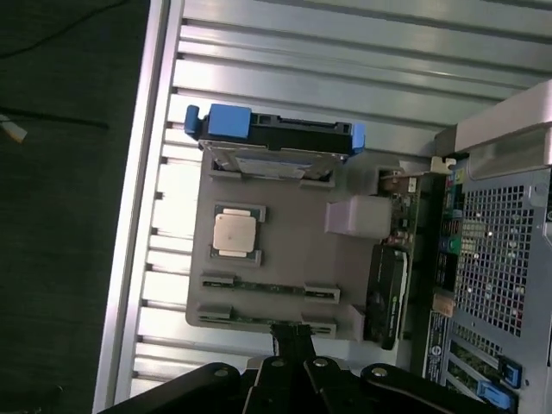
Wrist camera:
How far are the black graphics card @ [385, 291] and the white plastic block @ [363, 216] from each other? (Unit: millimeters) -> 106 millimeters
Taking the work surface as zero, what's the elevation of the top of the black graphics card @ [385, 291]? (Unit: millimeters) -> 82 millimeters
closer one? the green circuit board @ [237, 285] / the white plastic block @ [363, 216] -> the white plastic block
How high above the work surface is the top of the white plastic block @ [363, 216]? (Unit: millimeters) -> 147 millimeters
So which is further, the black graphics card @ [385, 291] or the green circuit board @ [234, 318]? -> the green circuit board
